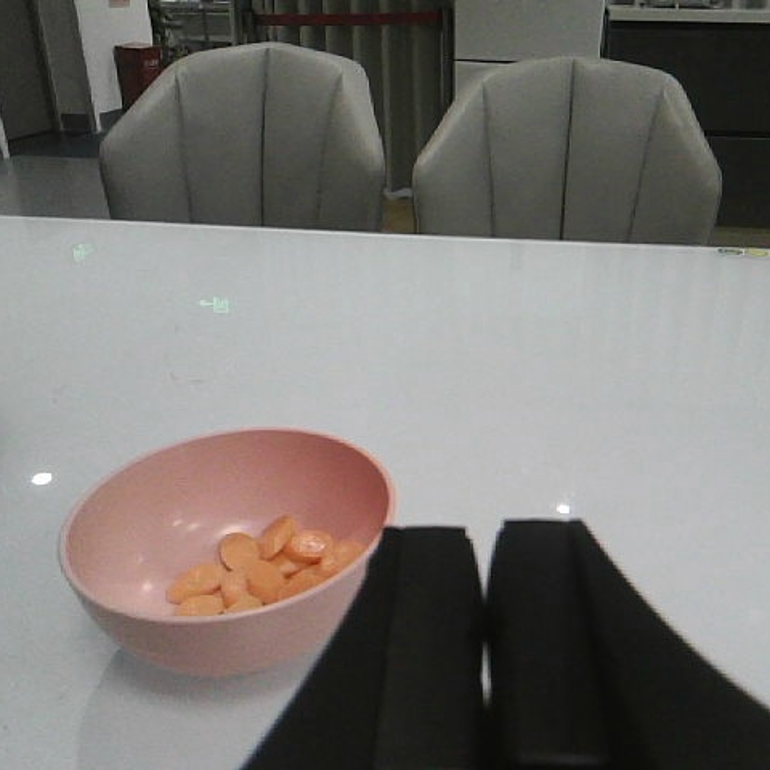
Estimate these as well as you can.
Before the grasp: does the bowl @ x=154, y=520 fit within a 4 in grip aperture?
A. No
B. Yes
A.
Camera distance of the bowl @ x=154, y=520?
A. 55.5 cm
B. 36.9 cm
B.
